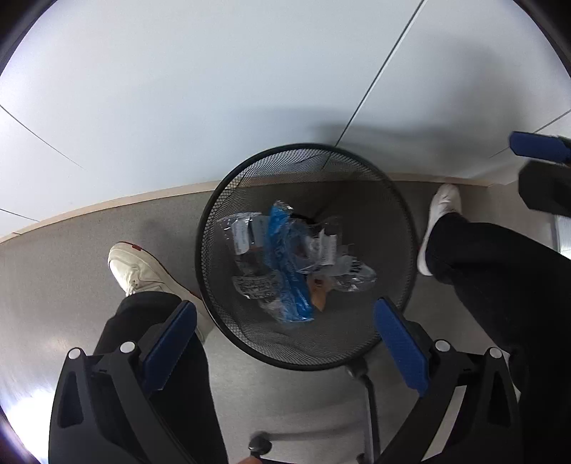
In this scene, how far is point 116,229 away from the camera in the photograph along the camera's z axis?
0.451 m

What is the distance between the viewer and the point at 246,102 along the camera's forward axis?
0.200m

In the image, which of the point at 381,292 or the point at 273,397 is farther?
the point at 273,397

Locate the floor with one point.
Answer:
[53,271]

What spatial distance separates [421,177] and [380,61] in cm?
44.7

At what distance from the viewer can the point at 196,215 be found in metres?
0.474

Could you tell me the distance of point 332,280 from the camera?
0.350 meters

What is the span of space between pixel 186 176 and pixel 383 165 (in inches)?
15.34

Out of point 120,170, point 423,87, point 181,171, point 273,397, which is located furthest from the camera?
point 273,397

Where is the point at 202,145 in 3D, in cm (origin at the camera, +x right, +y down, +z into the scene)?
(-11.4, -12.7, 26.9)

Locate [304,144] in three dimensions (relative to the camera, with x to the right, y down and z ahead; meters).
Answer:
(0.022, -0.103, 0.228)

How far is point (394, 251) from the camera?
269 millimetres

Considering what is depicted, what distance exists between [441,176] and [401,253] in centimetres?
40.6

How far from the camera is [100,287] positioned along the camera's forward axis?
429 millimetres

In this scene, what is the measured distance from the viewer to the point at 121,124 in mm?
175

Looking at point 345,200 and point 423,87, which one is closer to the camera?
point 423,87

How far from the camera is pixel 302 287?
0.357 meters

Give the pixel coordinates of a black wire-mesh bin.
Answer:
[392, 200]

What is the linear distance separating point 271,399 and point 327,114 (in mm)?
612
